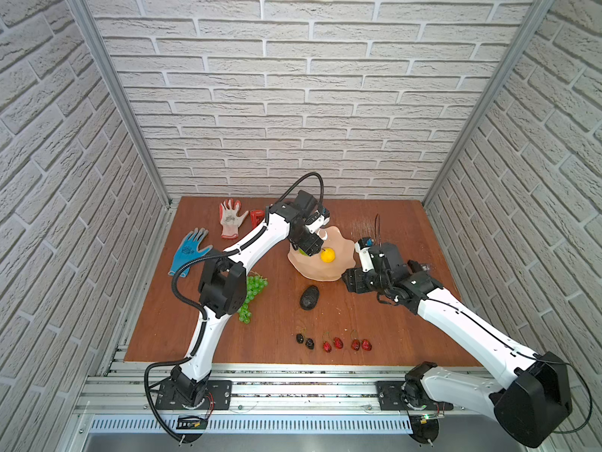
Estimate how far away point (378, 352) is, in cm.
83.8
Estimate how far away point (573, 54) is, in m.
0.644
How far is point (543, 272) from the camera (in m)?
0.709
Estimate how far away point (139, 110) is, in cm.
95.1
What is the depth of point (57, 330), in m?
0.667
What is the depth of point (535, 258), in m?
0.735
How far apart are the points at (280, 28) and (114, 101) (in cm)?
57.4
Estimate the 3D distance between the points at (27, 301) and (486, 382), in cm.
94.6
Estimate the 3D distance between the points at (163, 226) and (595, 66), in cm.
138.2
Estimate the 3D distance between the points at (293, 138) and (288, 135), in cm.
2.2
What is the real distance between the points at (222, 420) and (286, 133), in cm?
93.5
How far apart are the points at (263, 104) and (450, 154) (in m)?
0.757
